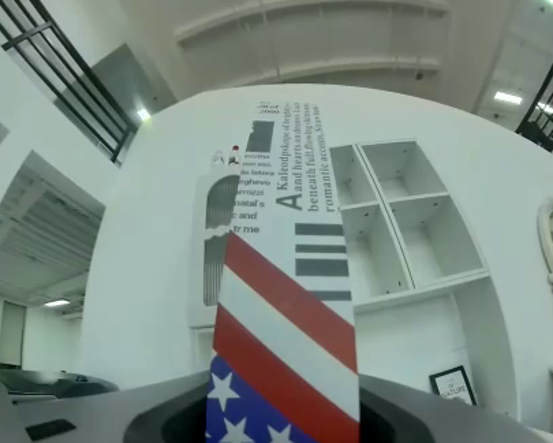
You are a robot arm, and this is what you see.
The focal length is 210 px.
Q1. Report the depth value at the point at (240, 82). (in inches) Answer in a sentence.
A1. The point at (240, 82) sits about 165.1 inches away.

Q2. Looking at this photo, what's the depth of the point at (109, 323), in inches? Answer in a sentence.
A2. That's 36.5 inches.

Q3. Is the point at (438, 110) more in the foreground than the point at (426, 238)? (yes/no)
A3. No.

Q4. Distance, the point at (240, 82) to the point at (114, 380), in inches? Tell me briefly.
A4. 202.7 inches or so.

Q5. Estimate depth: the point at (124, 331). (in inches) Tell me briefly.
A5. Looks like 34.5 inches.

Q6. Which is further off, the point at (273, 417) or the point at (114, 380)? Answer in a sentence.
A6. The point at (114, 380) sits farther back.

